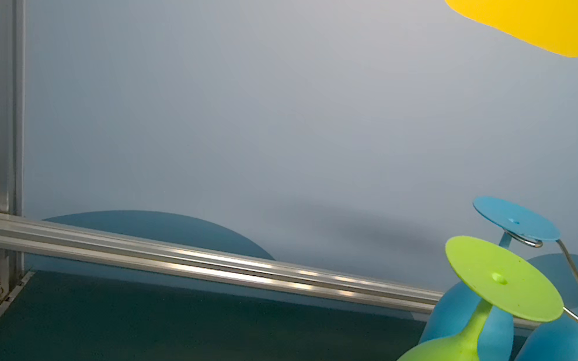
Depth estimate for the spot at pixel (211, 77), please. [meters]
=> roughly 0.510 meters
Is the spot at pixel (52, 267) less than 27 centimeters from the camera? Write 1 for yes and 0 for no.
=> 0
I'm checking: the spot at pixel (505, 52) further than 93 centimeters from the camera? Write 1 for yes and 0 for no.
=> 0
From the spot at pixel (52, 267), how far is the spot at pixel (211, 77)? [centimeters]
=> roughly 33.7 centimeters
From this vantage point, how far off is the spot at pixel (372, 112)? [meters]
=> roughly 0.536 meters
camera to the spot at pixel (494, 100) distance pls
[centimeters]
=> roughly 53.3 centimeters
